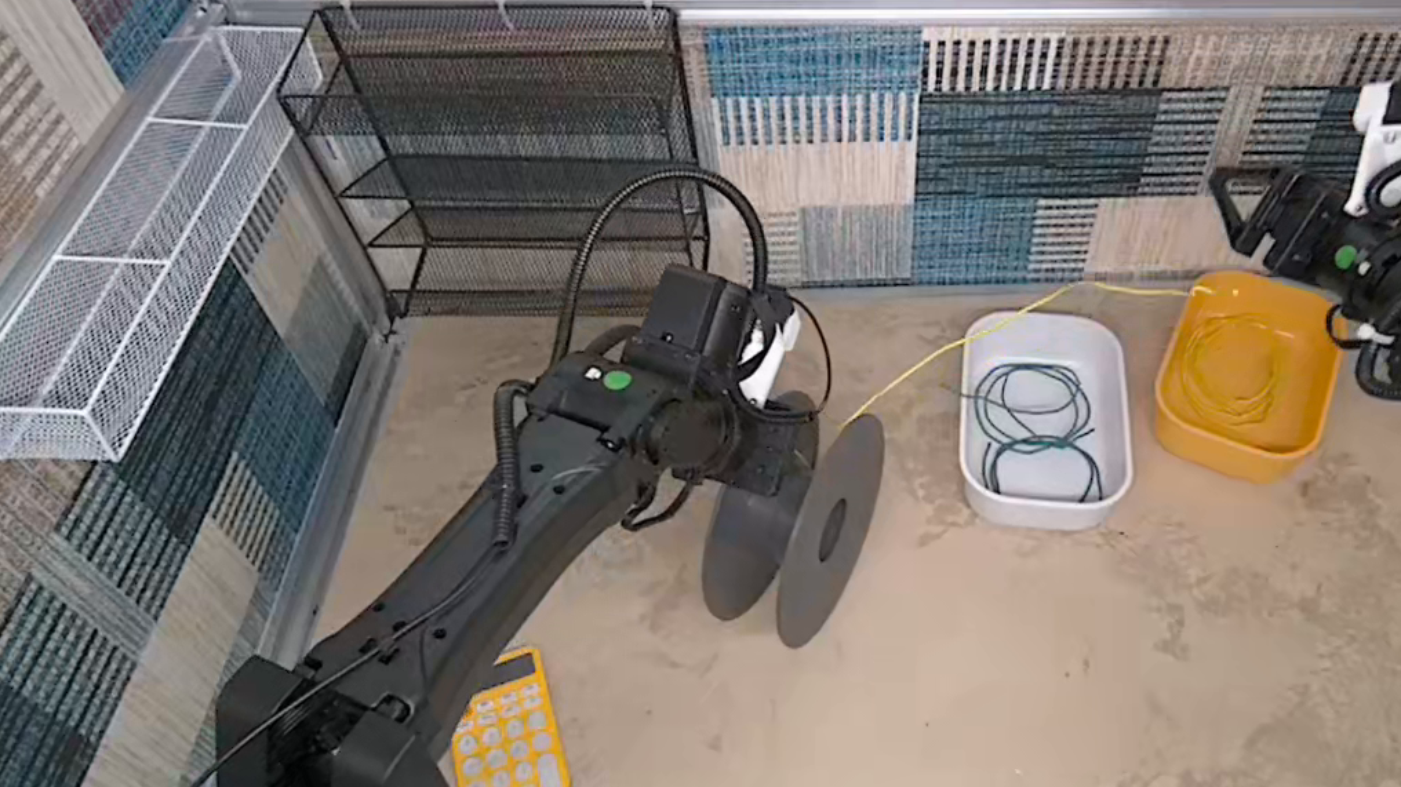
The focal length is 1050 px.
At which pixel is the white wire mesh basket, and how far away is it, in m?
(87, 360), 0.718 m
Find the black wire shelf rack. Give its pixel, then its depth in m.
(486, 161), 1.123 m
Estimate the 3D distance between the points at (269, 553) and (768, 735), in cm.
53.4
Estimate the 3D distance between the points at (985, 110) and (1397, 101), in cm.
47.5
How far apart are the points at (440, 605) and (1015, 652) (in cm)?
60.0
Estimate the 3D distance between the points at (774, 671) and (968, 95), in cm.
61.0
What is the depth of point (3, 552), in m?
0.705
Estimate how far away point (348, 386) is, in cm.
120.4
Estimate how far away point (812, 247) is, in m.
1.236
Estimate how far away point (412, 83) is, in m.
1.049
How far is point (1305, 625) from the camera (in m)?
0.969
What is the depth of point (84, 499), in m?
0.781
